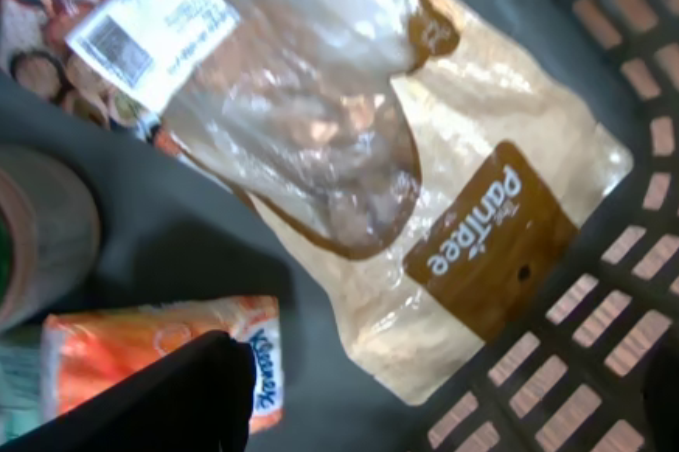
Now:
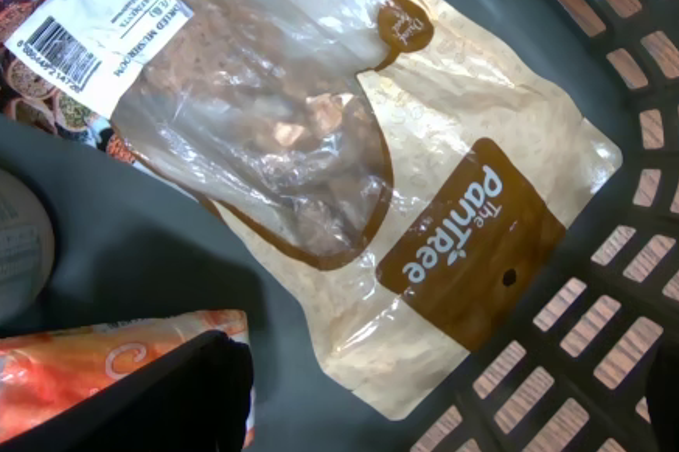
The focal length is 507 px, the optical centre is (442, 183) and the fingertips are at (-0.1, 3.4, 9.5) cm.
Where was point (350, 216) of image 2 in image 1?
[380, 210]
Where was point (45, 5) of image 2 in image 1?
[105, 7]
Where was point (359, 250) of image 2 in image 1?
[387, 243]
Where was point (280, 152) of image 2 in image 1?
[317, 149]
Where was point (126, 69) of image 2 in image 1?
[178, 67]
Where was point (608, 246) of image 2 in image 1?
[618, 245]
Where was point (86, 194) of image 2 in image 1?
[130, 185]
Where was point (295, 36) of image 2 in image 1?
[332, 41]
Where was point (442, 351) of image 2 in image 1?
[459, 341]
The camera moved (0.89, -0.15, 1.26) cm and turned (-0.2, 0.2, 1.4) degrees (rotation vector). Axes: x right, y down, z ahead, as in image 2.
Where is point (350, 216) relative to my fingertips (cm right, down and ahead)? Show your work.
Match in image 1: (380, 210)
Lens distortion: small
Corrected for the turn = (380, 210) rotated by (0.2, -0.2, -1.4) degrees = (379, 210)
Shift in x = 379 - 350 = 29 px
Pixels from centre = 379 - 442 = -63 px
Depth = (focal length * move right - pixels from centre * move ahead) / shift = (507 * 0.89 - (-63) * 1.26) / 29 = (451.23 - (-79.38)) / 29 = 530.61 / 29 = 18.3 cm
Right of the camera = (x - centre x) * depth / focal length = (350 - 442) * 18.3 / 507 = -3.3 cm
Down from the camera = (y - centre y) * depth / focal length = (216 - 183) * 18.3 / 507 = 1.2 cm
Offset = (right, down, depth) - fingertips = (-3.3, 1.2, 18.3) - (-0.1, 3.4, 9.5) = (-3.2, -2.2, 8.8) cm
Between the fingers? no
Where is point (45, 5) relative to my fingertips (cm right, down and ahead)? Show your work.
Match in image 1: (105, 7)
Lens distortion: small
Corrected for the turn = (105, 7) rotated by (0.2, -0.2, -1.4) degrees = (98, 13)
Shift in x = 98 - 45 = 53 px
Pixels from centre = 98 - 442 = -344 px
Depth = (focal length * move right - pixels from centre * move ahead) / shift = (507 * 0.89 - (-344) * 1.26) / 53 = (451.23 - (-433.44)) / 53 = 884.67 / 53 = 16.7 cm
Right of the camera ≈ -13.3 cm
Down from the camera ≈ -6.0 cm
Offset = (right, down, depth) - fingertips = (-13.3, -6.0, 16.7) - (-0.1, 3.4, 9.5) = (-13.2, -9.4, 7.2) cm
Between the fingers? no
